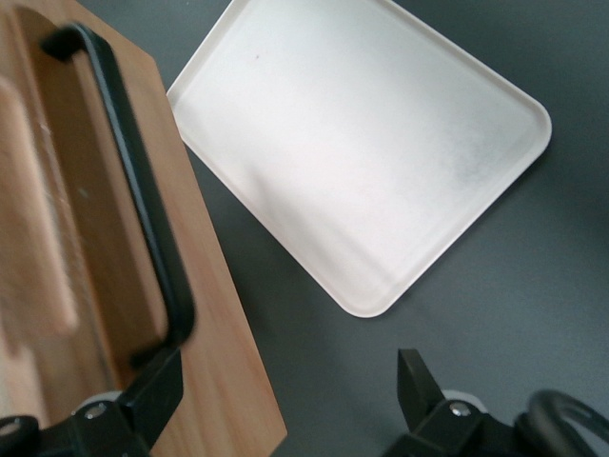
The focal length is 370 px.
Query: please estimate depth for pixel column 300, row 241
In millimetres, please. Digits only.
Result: 410
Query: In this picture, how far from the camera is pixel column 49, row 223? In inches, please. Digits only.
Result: 6.9
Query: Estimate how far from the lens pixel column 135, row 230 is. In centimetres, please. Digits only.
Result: 17.3
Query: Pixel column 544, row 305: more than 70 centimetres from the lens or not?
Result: Nope.
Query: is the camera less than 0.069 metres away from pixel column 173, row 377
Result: Nope.
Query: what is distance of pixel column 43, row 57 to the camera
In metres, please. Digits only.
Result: 0.182
